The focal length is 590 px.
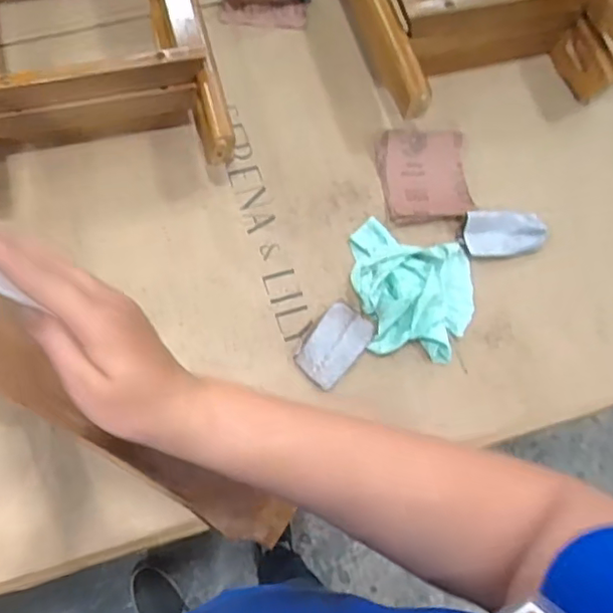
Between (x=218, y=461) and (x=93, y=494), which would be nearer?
(x=218, y=461)

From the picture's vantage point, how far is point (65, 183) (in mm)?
785

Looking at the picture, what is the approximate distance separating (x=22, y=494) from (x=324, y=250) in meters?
0.497

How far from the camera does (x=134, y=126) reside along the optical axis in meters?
0.808

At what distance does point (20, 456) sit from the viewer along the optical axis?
0.665 metres

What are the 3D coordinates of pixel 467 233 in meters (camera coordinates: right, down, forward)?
(0.214, -0.101, 0.858)

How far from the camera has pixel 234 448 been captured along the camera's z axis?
0.331 meters

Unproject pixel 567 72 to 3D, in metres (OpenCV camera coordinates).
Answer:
(0.391, -0.361, 0.984)

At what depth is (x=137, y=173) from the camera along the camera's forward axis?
81.0cm

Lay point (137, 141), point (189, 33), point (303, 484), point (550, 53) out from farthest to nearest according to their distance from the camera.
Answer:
point (550, 53) → point (137, 141) → point (189, 33) → point (303, 484)

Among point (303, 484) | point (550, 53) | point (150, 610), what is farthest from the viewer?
point (150, 610)

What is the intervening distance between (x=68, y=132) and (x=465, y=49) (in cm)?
58.1

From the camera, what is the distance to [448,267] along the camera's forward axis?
2.729ft

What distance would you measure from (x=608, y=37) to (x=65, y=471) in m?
0.950

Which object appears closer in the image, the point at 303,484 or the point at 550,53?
the point at 303,484

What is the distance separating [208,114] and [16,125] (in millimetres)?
260

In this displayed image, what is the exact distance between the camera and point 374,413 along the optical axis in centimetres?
77.1

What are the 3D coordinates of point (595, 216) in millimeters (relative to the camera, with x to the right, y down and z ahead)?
(386, -124, 885)

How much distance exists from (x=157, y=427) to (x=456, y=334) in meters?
0.567

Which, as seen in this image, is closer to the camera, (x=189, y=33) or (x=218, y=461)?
(x=218, y=461)

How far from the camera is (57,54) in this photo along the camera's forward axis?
2.789 feet

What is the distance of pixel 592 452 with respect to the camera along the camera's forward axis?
148.8cm

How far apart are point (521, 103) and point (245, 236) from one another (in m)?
0.459
